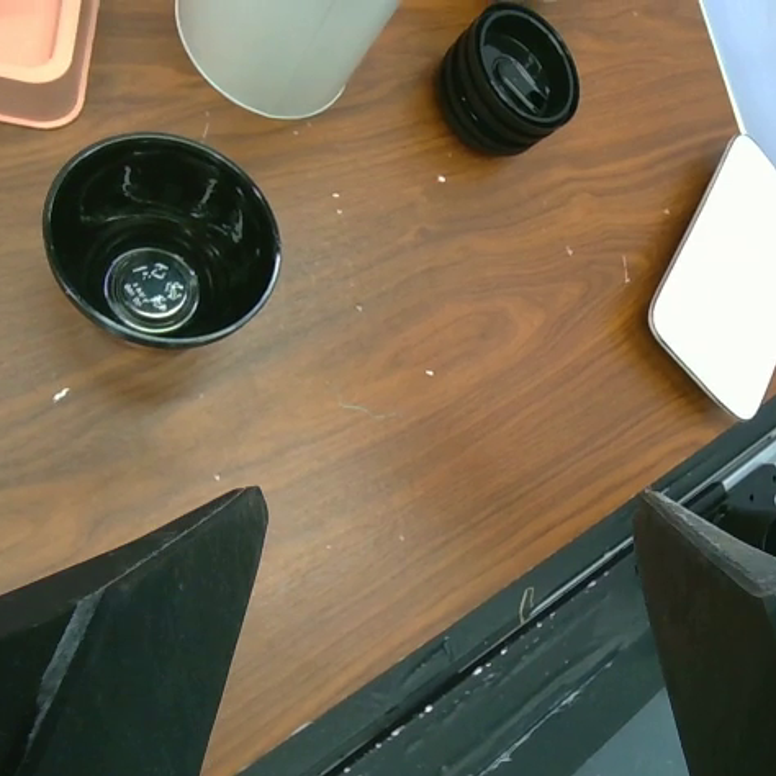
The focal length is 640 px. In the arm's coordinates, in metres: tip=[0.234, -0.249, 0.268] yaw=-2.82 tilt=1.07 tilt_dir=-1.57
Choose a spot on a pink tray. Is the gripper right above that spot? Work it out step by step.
Pink tray: pixel (18, 53)
Going straight down, the gripper lands at: (237, 492)
Offset right in the picture ≈ -0.120 m
Offset up in the picture ≈ 0.216 m
Picture right, in the arm's axes = (cos(yaw), sin(yaw)) = (cos(-2.82), sin(-2.82)) = (-0.949, -0.316)
Picture up, in the arm's axes = (-sin(yaw), cos(yaw)) = (0.316, -0.949)
Move = offset right × picture right + offset up × picture up = -0.120 × (-0.949, -0.316) + 0.216 × (0.316, -0.949) = (0.182, -0.167) m
Target = tip + move = (0.234, -0.249) + (0.182, -0.167) = (0.416, -0.416) m
Length of the move = √(0.182² + (-0.167)²) = 0.247 m
Lined up (within 0.02 m)? 0.247 ≥ 0.02, so no
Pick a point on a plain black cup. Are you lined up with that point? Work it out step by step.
Plain black cup: pixel (164, 246)
Going straight down, the gripper lands at: (237, 492)
Offset right in the picture ≈ -0.049 m
Offset up in the picture ≈ 0.129 m
Picture right, in the arm's axes = (cos(yaw), sin(yaw)) = (cos(-2.82), sin(-2.82)) = (-0.949, -0.316)
Picture up, in the arm's axes = (-sin(yaw), cos(yaw)) = (0.316, -0.949)
Move = offset right × picture right + offset up × picture up = -0.049 × (-0.949, -0.316) + 0.129 × (0.316, -0.949) = (0.087, -0.107) m
Target = tip + move = (0.234, -0.249) + (0.087, -0.107) = (0.321, -0.356) m
Length of the move = √(0.087² + (-0.107)²) = 0.138 m
Lined up (within 0.02 m)? 0.138 ≥ 0.02, so no
